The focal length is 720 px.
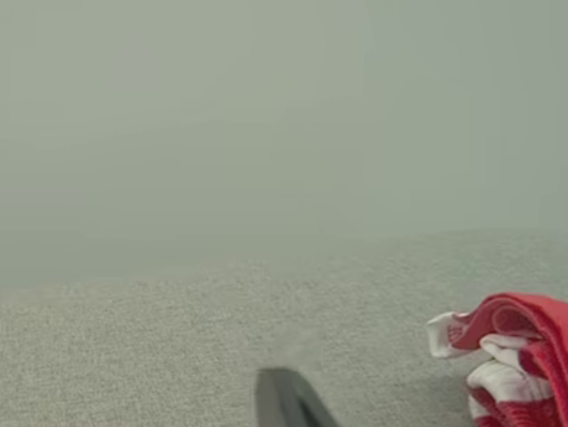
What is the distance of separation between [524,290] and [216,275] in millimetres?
160

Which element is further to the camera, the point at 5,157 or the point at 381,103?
the point at 381,103

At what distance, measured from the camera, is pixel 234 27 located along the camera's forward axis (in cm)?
69.2

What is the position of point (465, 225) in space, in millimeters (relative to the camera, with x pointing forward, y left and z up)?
(837, -182, -17)

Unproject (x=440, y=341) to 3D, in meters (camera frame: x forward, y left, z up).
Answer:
(0.305, -0.060, -0.051)

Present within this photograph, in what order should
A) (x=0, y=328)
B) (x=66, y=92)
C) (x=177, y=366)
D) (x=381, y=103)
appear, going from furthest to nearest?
(x=381, y=103) → (x=66, y=92) → (x=0, y=328) → (x=177, y=366)

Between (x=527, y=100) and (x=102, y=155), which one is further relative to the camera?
(x=527, y=100)

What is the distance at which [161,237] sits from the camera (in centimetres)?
74.2

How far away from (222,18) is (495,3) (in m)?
0.251

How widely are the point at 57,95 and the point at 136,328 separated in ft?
1.218

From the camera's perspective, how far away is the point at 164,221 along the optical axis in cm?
73.7

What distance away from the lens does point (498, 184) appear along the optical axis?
0.831m

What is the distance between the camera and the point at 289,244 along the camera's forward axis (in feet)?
2.579

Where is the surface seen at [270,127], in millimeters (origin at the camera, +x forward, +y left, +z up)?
(735, 15, 80)

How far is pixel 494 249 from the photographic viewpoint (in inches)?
18.55

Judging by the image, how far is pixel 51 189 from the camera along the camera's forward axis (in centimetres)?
69.1

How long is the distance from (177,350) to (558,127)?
595mm

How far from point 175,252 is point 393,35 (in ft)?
0.925

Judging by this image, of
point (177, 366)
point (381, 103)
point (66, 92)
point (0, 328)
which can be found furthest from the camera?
point (381, 103)

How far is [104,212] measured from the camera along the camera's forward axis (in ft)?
2.344

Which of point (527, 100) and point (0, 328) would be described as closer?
point (0, 328)

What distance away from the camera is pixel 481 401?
0.907ft

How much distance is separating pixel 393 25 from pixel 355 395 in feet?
1.621
